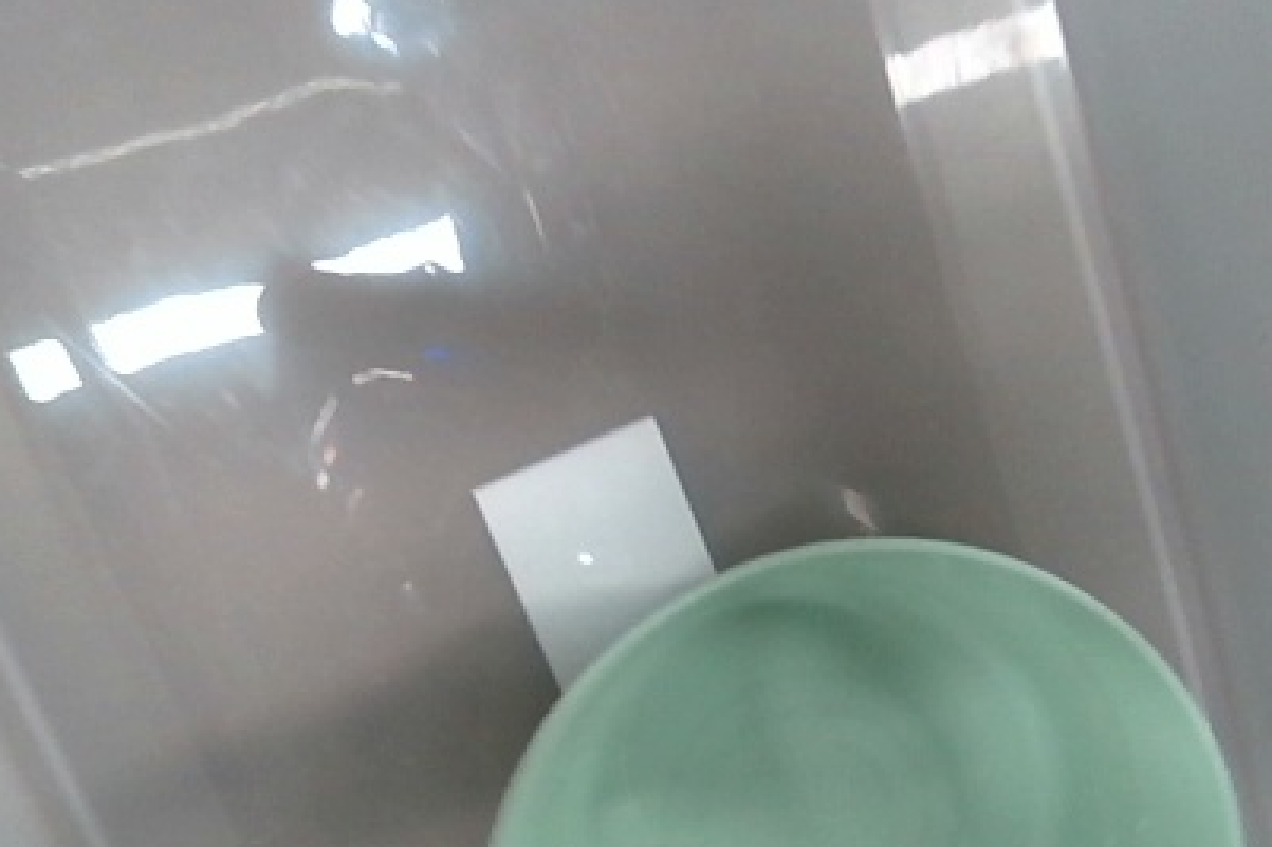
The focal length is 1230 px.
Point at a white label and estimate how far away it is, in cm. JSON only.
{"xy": [594, 544], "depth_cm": 22.5}
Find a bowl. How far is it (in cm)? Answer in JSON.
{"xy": [908, 826], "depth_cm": 24.2}
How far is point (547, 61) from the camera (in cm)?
20.9
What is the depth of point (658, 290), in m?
0.22
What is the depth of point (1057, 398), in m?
0.23
